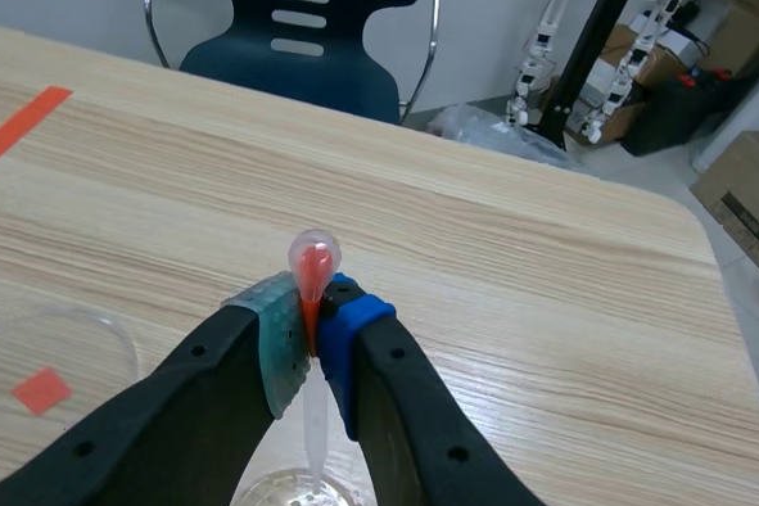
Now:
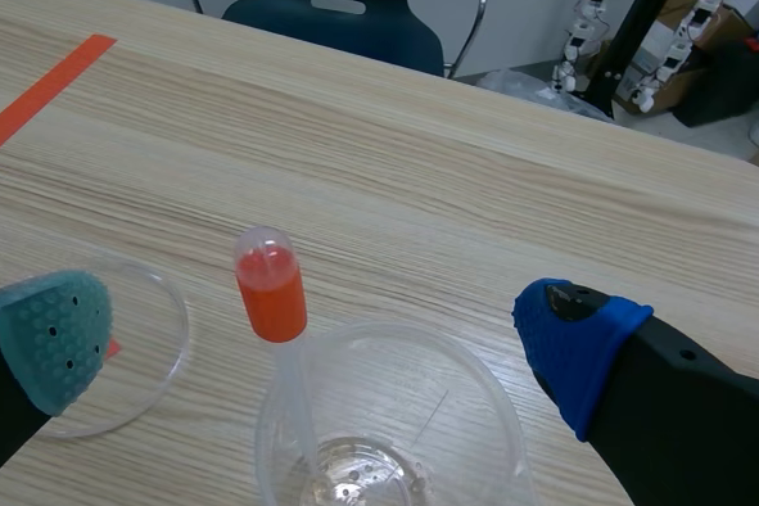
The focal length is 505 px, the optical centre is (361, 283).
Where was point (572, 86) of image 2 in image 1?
[524, 120]
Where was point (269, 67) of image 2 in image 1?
[220, 116]
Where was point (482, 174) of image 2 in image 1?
[421, 213]
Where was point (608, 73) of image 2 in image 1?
[557, 107]
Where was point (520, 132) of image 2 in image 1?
[457, 174]
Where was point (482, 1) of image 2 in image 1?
[432, 44]
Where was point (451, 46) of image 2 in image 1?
[405, 86]
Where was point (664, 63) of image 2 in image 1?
[608, 98]
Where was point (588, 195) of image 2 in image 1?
[520, 231]
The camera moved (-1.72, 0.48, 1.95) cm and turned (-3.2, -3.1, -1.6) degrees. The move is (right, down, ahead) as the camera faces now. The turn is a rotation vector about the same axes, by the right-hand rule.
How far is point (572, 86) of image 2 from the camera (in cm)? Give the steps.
In image 1: (524, 120)
Lens distortion: small
Corrected for the turn = (524, 120) rotated by (3.2, 3.1, 1.6) degrees = (563, 90)
Disparity in x = 563 - 572 = -9 px, too small to triangulate
Depth: about 145.2 cm
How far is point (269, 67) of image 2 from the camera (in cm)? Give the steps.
In image 1: (220, 116)
Lens distortion: small
Corrected for the turn = (220, 116) rotated by (3.2, 3.1, 1.6) degrees = (252, 83)
Disparity in x = 252 - 269 = -17 px
Pixels from centre = 252 - 361 = -109 px
Depth = (focal length * move right - pixels from centre * move ahead) / disparity = (505 * (-1.72) - (-109) * 1.95) / (-17) = (-868.6 - (-212.55)) / (-17) = -656.05 / (-17) = 38.6 cm
